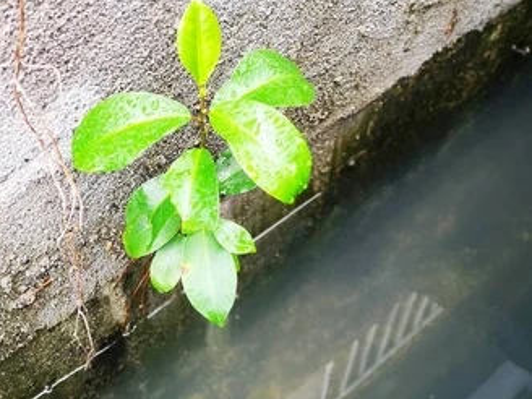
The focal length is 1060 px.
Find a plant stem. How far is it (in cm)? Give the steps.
Position in the image: (203, 115)
Edge pixels: (203, 86), (203, 146)
Apparent span = 146 − 86 = 60 px
Physical span ≈ 3.9 cm
Distance = focal length × physical span / apparent span = 1060 × 3.9 / 60 = 68.9 cm
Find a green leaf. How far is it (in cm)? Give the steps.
Position in the image: (124, 128)
Edge pixels: (73, 154), (180, 104)
Apparent span = √((180 − 73)² + (154 − 104)²) = 118 px
Physical span ≈ 7.0 cm
Distance = focal length × physical span / apparent span = 1060 × 7.0 / 118 = 62.9 cm
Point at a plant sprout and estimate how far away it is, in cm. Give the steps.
Position in the image: (197, 174)
Edge pixels: (167, 291), (213, 12)
Apparent span = √((213 − 167)² + (291 − 12)²) = 283 px
Physical span ≈ 17.0 cm
Distance = focal length × physical span / apparent span = 1060 × 17.0 / 283 = 63.7 cm
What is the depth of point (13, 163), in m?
0.67
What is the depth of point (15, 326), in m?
0.77
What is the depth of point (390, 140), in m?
0.98
